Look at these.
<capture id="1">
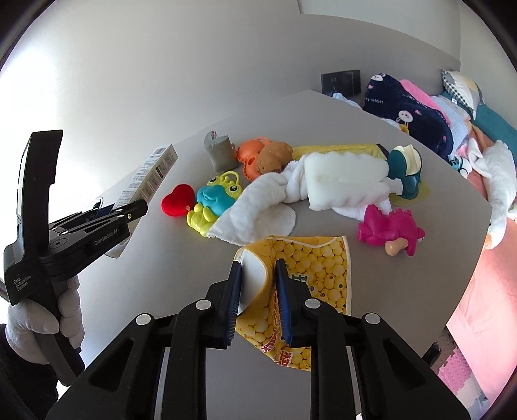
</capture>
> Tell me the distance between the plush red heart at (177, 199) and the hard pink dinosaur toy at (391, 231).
233 mm
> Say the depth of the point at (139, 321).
61 mm
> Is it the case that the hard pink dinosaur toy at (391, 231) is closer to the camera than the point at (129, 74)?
Yes
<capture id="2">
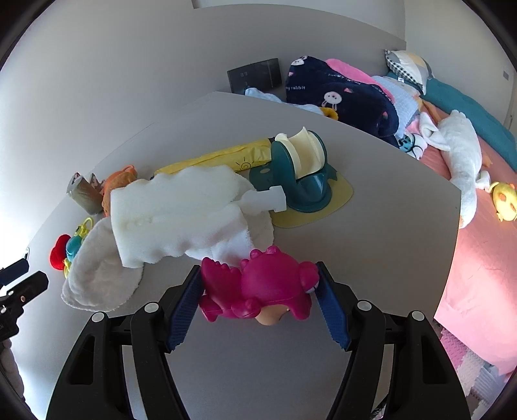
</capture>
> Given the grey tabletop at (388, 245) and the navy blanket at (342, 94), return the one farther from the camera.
The navy blanket
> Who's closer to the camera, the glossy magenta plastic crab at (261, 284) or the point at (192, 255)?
The glossy magenta plastic crab at (261, 284)
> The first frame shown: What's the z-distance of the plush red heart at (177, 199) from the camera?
230 mm
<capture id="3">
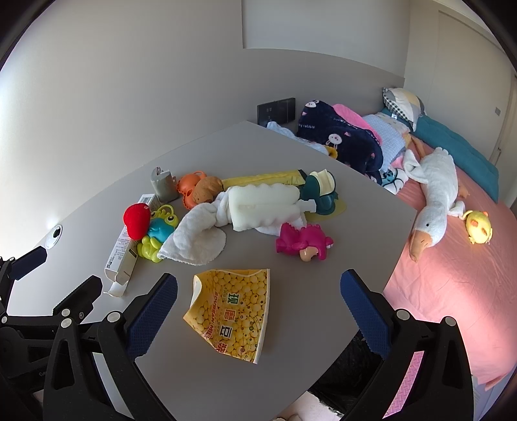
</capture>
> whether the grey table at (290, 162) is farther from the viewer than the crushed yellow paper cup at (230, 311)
Yes
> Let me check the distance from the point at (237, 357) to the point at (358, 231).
227 mm
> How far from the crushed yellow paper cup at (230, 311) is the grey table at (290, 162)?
295 mm
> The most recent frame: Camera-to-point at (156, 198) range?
286 mm
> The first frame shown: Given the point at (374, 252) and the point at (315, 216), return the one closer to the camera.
The point at (374, 252)
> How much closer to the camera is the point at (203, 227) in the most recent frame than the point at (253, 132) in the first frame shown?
106 mm
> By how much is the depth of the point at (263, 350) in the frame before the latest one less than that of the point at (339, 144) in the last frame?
412 mm
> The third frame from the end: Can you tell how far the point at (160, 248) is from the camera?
220 mm
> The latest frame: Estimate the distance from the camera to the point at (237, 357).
149 mm
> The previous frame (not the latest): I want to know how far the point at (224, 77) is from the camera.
376 mm
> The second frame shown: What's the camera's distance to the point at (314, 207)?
153 mm
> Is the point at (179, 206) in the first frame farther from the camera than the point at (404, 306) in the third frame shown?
No
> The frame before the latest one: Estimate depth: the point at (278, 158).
146 mm
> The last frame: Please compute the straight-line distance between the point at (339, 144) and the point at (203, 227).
470 mm
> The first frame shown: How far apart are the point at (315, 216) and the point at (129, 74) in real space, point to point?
385 mm
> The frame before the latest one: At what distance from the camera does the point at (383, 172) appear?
169 mm
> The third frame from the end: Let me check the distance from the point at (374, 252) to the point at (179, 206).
223 mm
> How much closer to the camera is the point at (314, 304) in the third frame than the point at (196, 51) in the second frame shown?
91 mm
